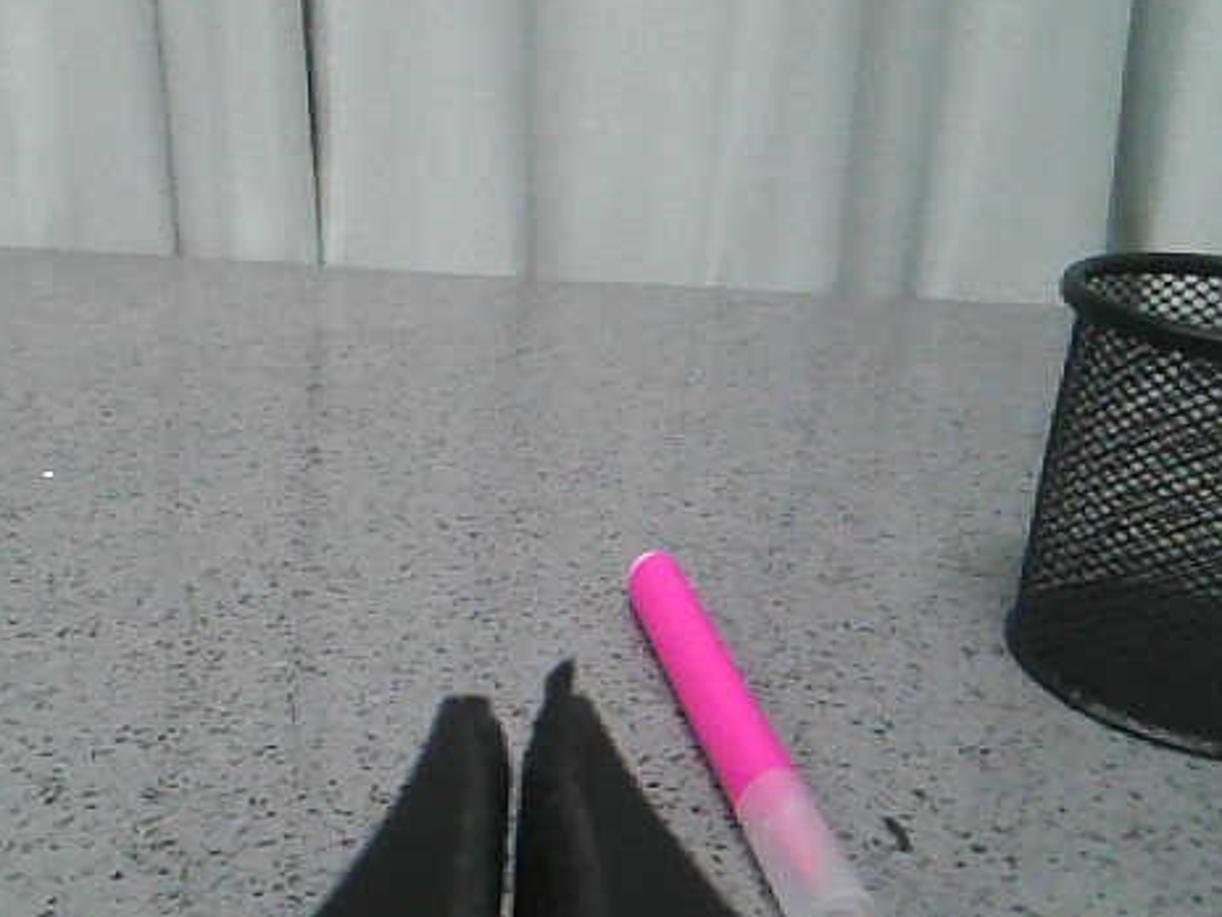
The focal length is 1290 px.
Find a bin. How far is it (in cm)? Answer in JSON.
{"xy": [1212, 504], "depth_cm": 28.3}
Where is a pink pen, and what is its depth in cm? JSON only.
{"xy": [738, 744], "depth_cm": 26.8}
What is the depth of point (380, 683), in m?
0.304
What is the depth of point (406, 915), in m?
0.077
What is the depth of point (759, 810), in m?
0.252
